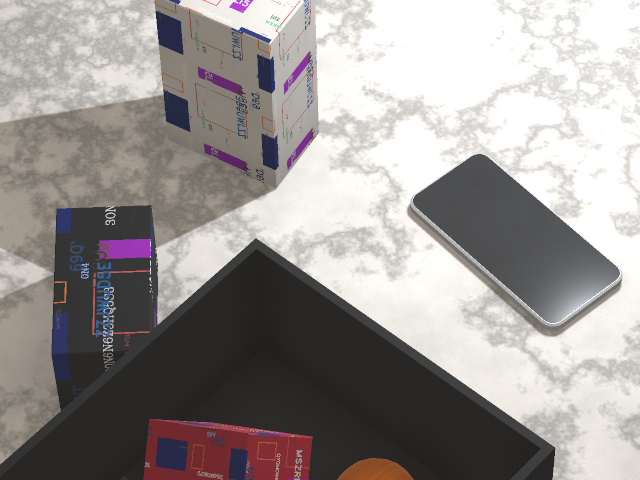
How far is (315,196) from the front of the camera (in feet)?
6.597

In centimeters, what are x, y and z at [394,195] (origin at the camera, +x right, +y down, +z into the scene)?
(5.6, -3.3, 201.0)

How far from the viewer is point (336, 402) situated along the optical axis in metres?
1.893

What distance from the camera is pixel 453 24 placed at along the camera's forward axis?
6.936ft

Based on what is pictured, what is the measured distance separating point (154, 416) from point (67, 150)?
0.929ft

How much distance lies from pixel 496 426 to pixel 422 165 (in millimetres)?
331

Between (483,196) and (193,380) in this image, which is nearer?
(193,380)

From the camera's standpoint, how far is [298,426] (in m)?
1.881

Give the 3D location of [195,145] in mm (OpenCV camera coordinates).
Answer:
(-94, -71, 2031)

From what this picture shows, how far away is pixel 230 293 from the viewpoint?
1.835 m

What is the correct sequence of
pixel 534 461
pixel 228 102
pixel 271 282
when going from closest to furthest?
pixel 534 461
pixel 271 282
pixel 228 102

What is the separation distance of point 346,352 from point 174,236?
0.707 feet

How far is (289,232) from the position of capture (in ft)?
6.530

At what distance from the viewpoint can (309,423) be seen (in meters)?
1.882

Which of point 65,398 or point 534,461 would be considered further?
point 65,398

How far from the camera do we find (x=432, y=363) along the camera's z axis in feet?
5.804

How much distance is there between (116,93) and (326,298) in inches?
13.83
